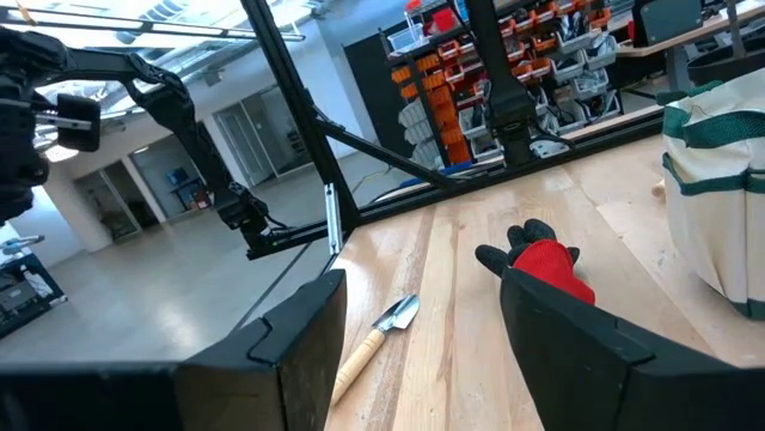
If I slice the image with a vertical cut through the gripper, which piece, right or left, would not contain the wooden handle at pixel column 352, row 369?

Right

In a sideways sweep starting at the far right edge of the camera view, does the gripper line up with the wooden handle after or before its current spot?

After

